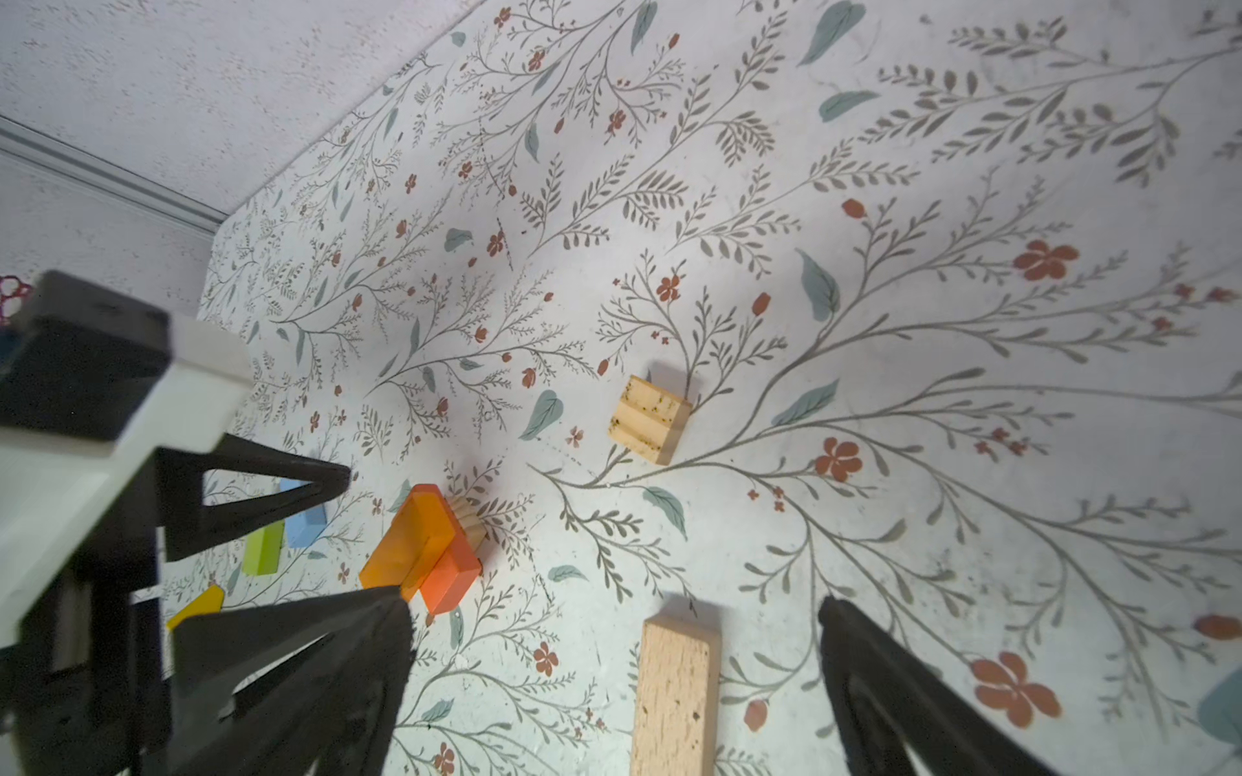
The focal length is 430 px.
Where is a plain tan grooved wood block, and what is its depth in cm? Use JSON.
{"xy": [679, 661], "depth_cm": 16.8}
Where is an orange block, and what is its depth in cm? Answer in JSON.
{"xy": [420, 535], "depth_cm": 22.0}
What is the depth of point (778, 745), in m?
0.157
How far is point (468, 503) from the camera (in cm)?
26.3
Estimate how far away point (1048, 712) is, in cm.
12.4
